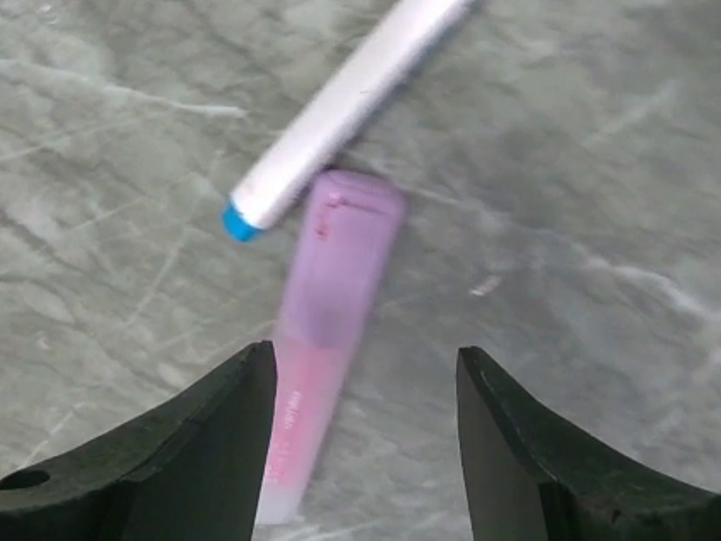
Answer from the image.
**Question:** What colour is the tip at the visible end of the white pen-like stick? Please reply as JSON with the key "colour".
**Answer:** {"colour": "blue"}

**Question:** Along the viewing direction, how far away is the table at (713, 212) in millimeters? Roughly is fine.
**Answer:** It's roughly 188 millimetres from the lens.

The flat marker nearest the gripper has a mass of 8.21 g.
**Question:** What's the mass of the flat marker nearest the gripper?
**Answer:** 8.21 g

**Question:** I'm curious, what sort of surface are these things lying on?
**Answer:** A grey, marble-patterned surface

**Question:** Camera-to-blue-capped pen at (399, 43) range in millimeters? Roughly is fine.
**Answer:** The depth is 151 millimetres.

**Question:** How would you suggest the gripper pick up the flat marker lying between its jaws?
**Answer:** Grip gently across its narrow sides

**Question:** hey which is further back, the lilac-pink highlighter at (324, 317) or the surface at (543, 367)
**Answer:** The surface at (543, 367) is deeper.

**Question:** Please compute the straight-line distance between the blue-capped pen at (399, 43) and the lilac-pink highlighter at (324, 317). I need it in millimeters. Roughly is fine.
**Answer:** I'd say 71 millimetres.

